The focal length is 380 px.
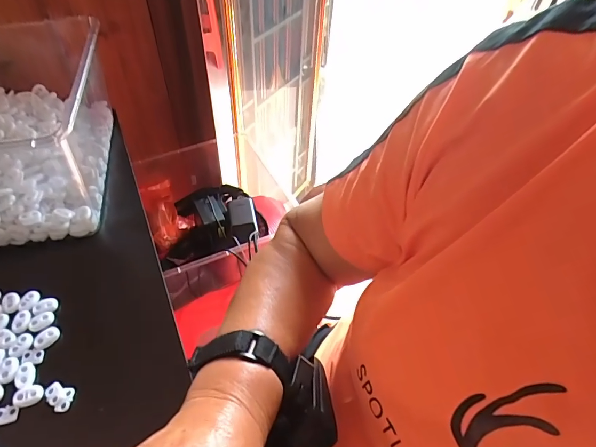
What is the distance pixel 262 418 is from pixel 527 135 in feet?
0.695

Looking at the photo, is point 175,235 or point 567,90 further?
point 175,235

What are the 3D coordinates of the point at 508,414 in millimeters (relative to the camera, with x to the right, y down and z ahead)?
(93, 85, 180)

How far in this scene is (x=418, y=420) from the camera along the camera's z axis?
21.5cm

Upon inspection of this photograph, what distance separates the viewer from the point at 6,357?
0.313 metres

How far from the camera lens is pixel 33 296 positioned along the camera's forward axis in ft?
1.164

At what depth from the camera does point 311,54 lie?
1003 millimetres

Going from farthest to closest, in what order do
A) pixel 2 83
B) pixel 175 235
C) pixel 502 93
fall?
pixel 175 235 > pixel 2 83 > pixel 502 93

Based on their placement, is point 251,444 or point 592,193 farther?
point 251,444

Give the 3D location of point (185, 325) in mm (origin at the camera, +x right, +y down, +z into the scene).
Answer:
(-198, 178, 649)

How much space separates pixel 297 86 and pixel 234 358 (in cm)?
90.5

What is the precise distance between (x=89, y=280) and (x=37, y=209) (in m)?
0.101

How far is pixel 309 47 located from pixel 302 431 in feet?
3.069

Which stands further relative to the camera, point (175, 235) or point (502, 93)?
point (175, 235)

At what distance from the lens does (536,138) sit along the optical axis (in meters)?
0.188

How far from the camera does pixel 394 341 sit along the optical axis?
23.3cm

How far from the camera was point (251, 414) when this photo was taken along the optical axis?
0.227 meters

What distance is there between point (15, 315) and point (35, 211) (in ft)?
0.376

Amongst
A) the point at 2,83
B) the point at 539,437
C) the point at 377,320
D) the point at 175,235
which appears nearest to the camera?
the point at 539,437

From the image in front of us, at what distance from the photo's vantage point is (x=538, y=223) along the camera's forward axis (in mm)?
185

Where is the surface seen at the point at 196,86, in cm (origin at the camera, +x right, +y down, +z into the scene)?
(-22.0, -29.2, 79.5)

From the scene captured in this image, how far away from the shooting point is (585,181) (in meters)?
0.174

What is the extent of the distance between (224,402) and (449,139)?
7.93 inches
